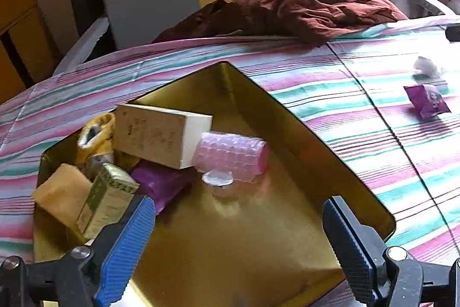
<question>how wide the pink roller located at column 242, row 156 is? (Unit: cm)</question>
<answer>3.8</answer>
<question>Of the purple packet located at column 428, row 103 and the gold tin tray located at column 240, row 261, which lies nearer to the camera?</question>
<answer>gold tin tray</answer>
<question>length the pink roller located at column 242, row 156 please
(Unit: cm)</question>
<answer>7.0</answer>
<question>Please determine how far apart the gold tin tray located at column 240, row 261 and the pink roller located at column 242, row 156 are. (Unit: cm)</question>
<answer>9.5</answer>
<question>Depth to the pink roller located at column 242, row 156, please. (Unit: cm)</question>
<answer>24.4</answer>
